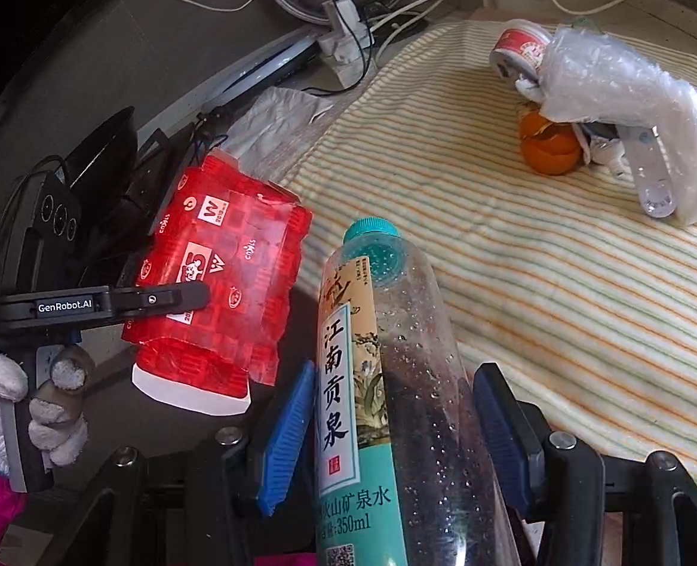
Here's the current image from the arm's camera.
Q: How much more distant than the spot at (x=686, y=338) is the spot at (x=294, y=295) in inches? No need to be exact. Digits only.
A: 7
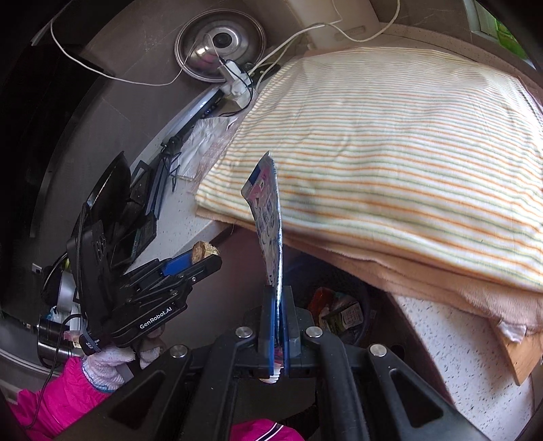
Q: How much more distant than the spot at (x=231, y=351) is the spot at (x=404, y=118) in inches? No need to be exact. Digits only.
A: 5
